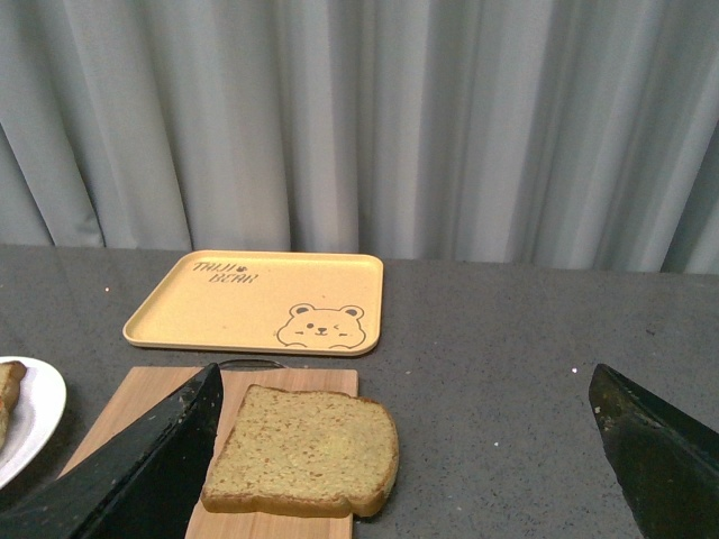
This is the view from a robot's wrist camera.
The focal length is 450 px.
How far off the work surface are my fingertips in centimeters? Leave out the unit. 26.7
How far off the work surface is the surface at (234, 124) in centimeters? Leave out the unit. 21.3
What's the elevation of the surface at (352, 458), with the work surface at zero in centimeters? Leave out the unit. 3.3
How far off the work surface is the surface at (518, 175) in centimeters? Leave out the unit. 14.3
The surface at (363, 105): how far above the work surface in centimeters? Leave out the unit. 23.0
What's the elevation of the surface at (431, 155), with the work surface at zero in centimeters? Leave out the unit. 16.4
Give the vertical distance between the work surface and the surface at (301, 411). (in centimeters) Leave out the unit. 3.4
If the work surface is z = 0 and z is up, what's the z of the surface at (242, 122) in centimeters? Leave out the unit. 21.6
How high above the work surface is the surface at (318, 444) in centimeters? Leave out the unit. 3.3
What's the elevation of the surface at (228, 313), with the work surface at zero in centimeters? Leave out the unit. 0.0
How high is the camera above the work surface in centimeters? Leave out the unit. 33.7
